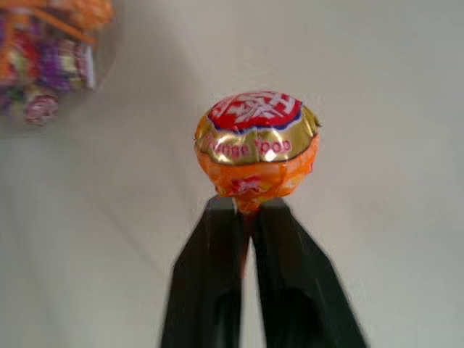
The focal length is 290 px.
Q: Need depth of the orange lollipop at column 257, row 139 from the camera. (in millimeters)
A: 73 millimetres
Q: narrower than 17 millimetres, the orange lollipop at column 257, row 139? Return a boolean.
A: false
